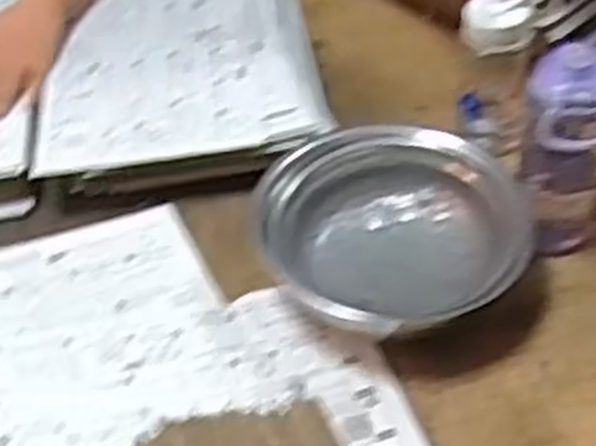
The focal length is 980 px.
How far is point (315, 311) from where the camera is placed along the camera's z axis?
890mm

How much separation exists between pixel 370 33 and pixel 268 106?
238mm

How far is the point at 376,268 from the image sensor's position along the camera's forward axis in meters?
0.957

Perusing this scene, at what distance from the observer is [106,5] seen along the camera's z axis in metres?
1.195

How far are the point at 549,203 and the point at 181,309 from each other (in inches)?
13.95

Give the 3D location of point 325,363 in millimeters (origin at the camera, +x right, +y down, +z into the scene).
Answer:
(25, 127, 886)

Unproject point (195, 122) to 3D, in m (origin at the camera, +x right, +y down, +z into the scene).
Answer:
(-0.109, -0.107, 1.043)

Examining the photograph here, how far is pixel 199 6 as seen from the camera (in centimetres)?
118.1

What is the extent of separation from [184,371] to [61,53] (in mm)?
454

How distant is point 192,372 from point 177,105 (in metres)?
0.329

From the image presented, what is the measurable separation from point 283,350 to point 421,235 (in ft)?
0.620

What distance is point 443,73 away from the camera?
43.06 inches

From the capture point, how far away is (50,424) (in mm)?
806

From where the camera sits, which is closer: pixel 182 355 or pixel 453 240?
pixel 182 355

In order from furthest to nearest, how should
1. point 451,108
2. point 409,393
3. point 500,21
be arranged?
point 451,108
point 500,21
point 409,393

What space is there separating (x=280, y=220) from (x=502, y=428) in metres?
0.271

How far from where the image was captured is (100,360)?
860mm

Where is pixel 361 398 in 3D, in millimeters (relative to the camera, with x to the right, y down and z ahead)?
(55, 153, 861)

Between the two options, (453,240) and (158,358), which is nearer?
(158,358)

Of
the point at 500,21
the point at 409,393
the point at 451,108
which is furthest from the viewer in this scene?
the point at 451,108

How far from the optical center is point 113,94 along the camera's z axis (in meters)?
1.081

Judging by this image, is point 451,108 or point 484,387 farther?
point 451,108

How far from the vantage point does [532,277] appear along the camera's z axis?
943 mm
